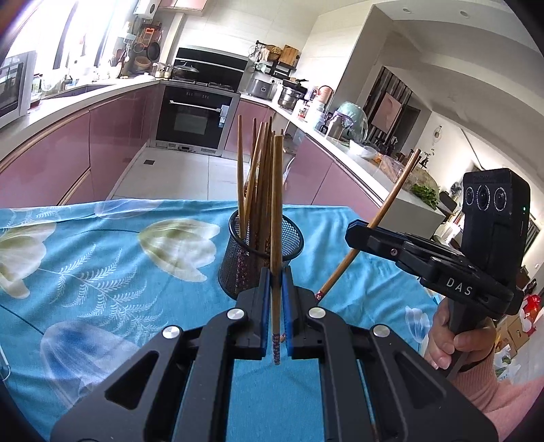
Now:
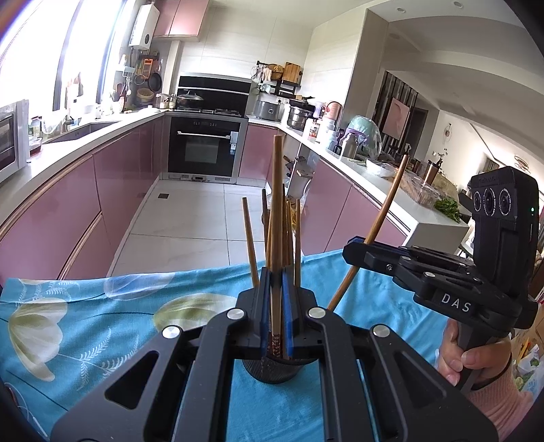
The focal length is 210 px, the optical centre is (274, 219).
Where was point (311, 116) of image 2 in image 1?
[302, 97]
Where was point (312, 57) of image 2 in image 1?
[312, 43]
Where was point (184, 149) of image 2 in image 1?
[174, 118]
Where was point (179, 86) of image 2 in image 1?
[176, 57]
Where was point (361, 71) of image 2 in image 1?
[357, 61]
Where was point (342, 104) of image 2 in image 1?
[333, 89]
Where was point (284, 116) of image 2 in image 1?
[276, 95]
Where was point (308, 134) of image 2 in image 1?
[297, 114]
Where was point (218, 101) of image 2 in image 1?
[213, 75]
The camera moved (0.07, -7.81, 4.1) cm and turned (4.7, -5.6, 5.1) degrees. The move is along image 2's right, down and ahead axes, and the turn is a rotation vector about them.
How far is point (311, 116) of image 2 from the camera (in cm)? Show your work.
Match in image 1: (302, 97)
Lens distortion: too large to triangulate
Depth by eye ≈ 180.0 cm
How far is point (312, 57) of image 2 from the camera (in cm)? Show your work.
Match in image 1: (312, 43)
Lens distortion: too large to triangulate
Depth by eye ≈ 198.0 cm
